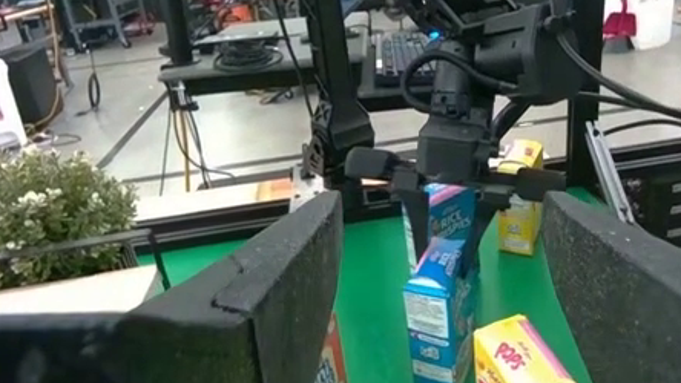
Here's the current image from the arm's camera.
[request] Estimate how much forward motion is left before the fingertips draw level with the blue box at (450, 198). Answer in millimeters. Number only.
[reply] 371
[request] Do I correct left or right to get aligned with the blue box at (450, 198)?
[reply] right
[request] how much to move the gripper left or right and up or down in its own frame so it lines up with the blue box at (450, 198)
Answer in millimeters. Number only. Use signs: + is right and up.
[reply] 43, -196
